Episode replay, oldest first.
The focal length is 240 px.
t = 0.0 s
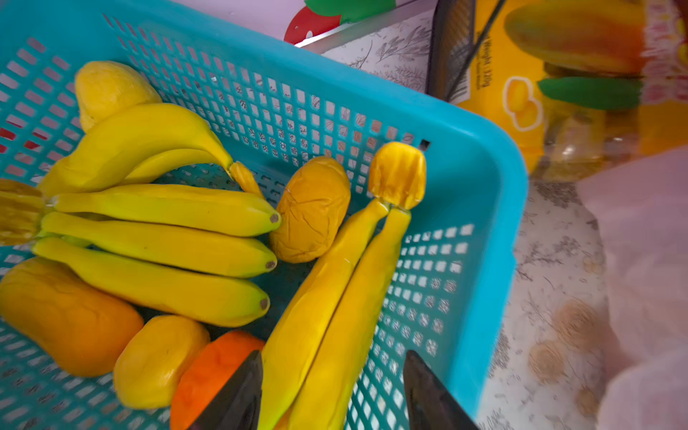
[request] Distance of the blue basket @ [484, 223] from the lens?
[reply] ~12.3 cm
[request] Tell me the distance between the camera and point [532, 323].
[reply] ~20.6 cm
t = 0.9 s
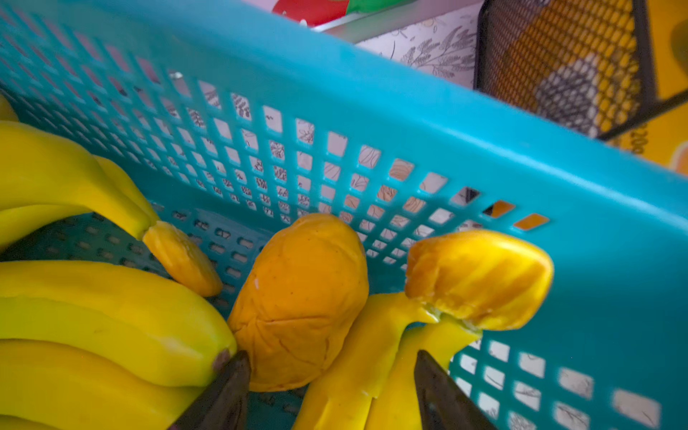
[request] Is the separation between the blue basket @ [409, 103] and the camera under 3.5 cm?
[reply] no
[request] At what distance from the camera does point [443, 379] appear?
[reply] ~7.5 cm
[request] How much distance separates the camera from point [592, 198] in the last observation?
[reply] ~6.0 cm
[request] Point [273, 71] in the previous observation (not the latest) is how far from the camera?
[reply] ~15.1 cm
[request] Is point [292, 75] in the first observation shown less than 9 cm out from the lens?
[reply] no
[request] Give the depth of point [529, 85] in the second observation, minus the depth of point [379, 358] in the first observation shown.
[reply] -3.5 cm
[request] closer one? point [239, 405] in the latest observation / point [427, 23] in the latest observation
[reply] point [239, 405] in the latest observation
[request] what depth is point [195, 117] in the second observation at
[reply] ~10.7 cm
